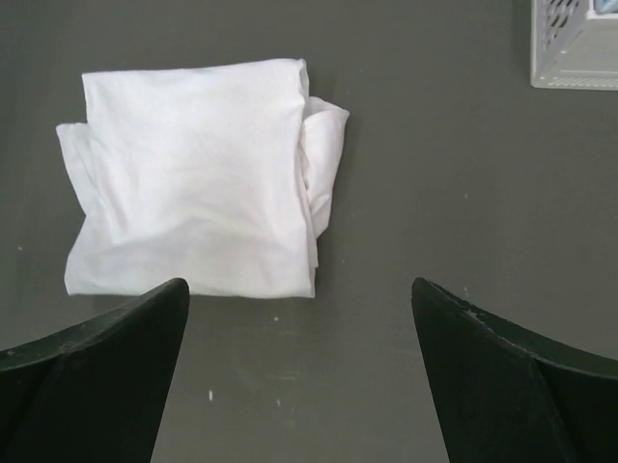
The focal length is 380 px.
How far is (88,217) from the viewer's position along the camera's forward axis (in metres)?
0.360

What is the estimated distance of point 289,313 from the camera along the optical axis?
345 mm

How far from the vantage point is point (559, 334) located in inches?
12.41

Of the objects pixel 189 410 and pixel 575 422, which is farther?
pixel 189 410

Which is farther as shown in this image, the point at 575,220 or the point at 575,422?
the point at 575,220

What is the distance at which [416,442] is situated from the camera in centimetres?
31.3

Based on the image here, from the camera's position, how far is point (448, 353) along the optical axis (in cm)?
11.3

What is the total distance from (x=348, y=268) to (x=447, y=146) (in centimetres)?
14.9

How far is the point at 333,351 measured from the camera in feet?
1.097

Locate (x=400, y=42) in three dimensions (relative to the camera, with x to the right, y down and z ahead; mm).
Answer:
(93, -195, 381)

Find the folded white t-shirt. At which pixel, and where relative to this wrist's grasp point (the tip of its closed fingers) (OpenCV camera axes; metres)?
(193, 178), offset (-0.105, -0.073, 0.206)

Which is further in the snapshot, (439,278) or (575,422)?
(439,278)

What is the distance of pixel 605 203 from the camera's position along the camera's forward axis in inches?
13.01

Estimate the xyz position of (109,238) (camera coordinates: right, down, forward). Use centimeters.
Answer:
(-18.9, 0.4, 35.6)

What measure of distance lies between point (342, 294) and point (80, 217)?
0.910 ft

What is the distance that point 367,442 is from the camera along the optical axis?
318 mm

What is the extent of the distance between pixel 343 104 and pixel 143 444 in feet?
1.109

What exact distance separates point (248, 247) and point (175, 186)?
9.5 centimetres
